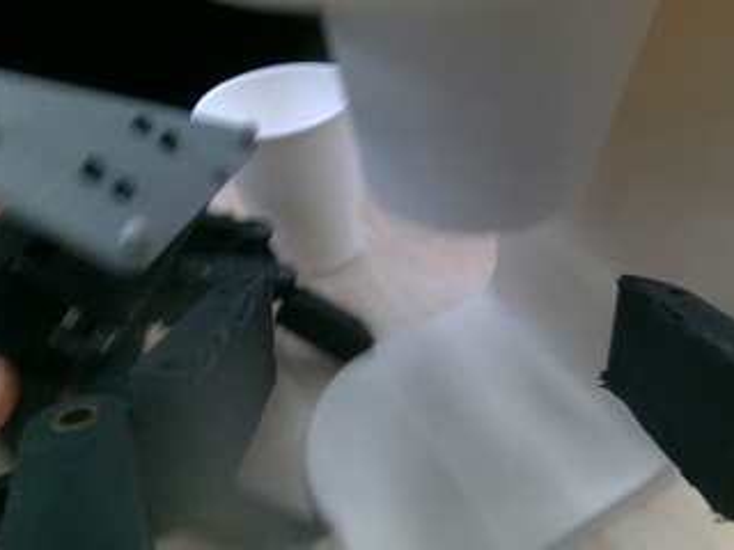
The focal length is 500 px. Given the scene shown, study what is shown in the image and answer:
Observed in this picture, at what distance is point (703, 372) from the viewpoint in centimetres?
7.4

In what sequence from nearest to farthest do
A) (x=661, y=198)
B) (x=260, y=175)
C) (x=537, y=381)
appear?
(x=661, y=198) < (x=537, y=381) < (x=260, y=175)

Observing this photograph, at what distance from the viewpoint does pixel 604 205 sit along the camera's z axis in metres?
0.174

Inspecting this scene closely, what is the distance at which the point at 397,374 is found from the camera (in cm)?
21.8

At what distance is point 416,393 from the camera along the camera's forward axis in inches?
8.29

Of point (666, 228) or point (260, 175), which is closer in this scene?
point (666, 228)

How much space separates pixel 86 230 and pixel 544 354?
0.180 m

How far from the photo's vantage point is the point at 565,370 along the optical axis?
0.686 ft

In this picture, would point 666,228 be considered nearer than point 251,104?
Yes

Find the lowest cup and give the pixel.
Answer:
(473, 113)

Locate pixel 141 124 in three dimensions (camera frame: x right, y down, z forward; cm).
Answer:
(-6.2, -4.1, 14.0)

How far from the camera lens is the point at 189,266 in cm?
18.2

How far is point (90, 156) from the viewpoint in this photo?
0.414 feet

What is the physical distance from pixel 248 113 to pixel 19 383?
18.9 cm

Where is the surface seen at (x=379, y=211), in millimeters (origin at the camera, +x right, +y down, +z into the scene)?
(9, -40, 318)

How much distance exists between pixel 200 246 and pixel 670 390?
16.1 cm

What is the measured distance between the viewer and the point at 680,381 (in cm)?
7.9

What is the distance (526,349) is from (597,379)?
0.106 ft
